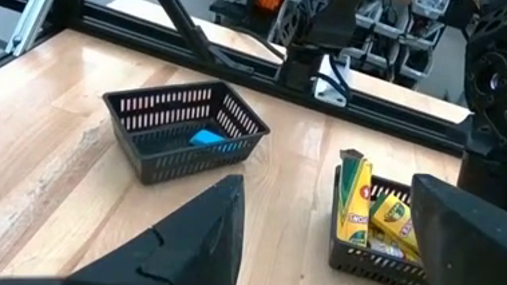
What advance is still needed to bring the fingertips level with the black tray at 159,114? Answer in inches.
15.3 in
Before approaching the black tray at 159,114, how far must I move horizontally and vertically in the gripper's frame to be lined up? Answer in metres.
0.161 m to the left and 0.122 m down
